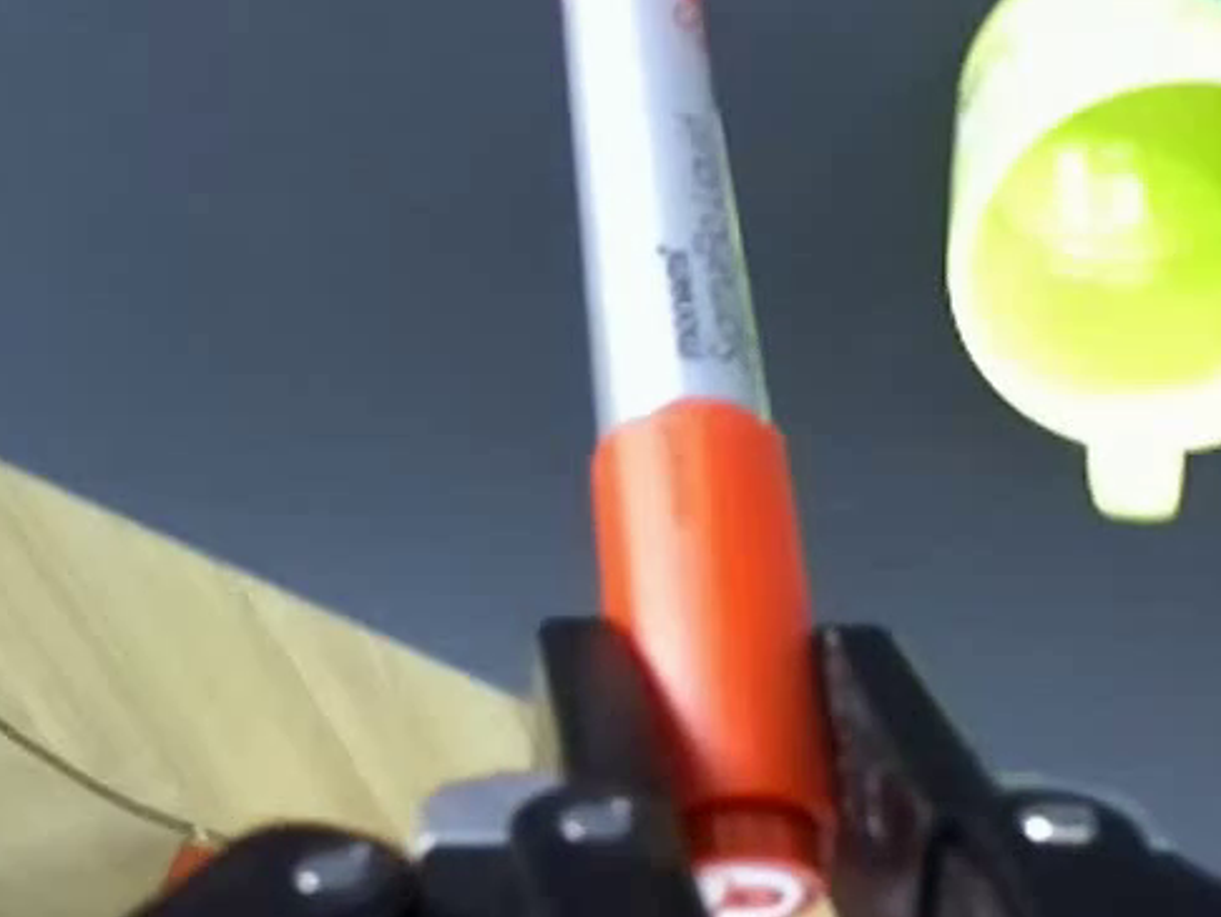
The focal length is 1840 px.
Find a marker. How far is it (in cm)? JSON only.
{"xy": [697, 531], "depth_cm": 17.0}
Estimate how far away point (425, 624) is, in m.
0.598
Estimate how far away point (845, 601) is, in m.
0.555
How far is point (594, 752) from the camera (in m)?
0.142
